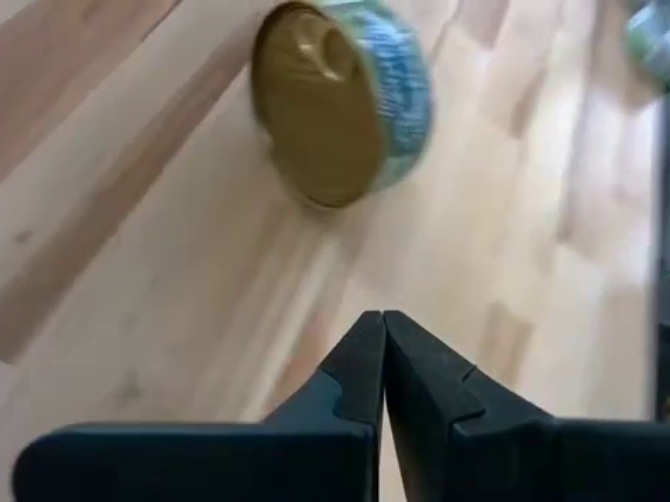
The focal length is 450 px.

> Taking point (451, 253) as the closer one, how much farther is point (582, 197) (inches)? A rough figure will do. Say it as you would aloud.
Three inches
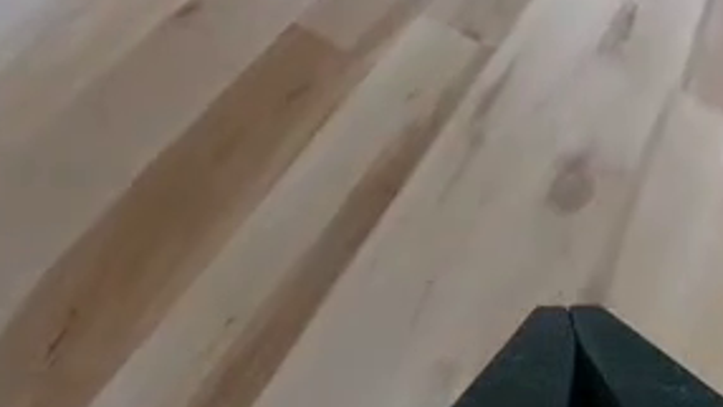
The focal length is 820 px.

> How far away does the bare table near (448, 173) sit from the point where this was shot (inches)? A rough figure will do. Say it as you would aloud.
Fourteen inches
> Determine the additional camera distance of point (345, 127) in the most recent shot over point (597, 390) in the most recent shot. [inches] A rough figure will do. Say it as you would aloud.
Eleven inches
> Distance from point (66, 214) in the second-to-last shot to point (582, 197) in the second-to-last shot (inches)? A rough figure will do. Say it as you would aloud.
Thirteen inches
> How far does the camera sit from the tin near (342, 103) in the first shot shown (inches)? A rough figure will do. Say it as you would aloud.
Seven inches
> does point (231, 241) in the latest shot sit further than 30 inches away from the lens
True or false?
False
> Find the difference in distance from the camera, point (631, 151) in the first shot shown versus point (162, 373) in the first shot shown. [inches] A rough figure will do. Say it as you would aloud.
Eight inches
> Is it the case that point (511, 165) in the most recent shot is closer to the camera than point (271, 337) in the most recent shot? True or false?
False
